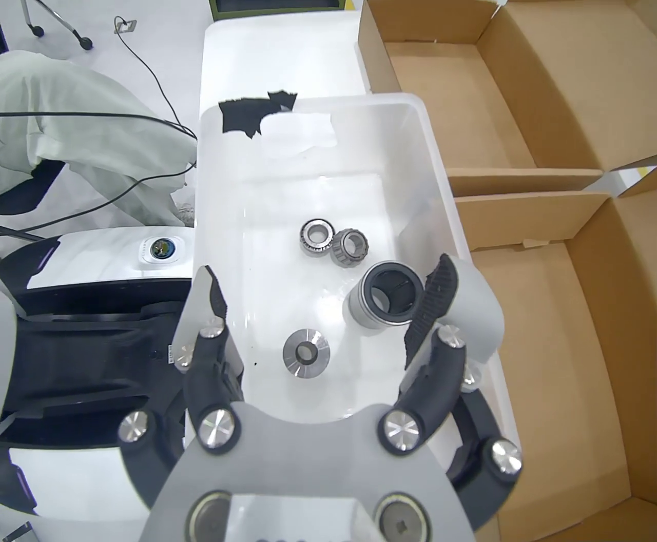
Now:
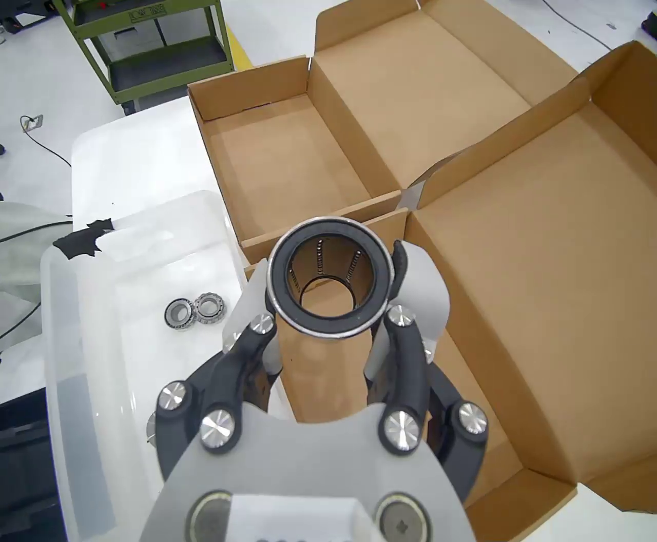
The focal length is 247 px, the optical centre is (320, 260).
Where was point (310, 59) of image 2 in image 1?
[498, 7]
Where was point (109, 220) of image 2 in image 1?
[294, 96]
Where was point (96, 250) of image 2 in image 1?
[257, 131]
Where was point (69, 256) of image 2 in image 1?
[224, 129]
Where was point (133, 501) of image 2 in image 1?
hidden
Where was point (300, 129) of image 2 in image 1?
[466, 77]
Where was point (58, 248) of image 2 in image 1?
[221, 112]
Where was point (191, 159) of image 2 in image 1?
[341, 76]
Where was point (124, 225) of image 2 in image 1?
[305, 108]
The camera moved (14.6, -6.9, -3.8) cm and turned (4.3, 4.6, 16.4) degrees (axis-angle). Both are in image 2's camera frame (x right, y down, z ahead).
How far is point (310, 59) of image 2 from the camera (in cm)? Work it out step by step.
In image 1: (498, 7)
Lens distortion: too large to triangulate
Depth by eye ≈ 40.6 cm
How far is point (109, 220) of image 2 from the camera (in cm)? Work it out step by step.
In image 1: (294, 96)
Lens distortion: too large to triangulate
Depth by eye ≈ 25.0 cm
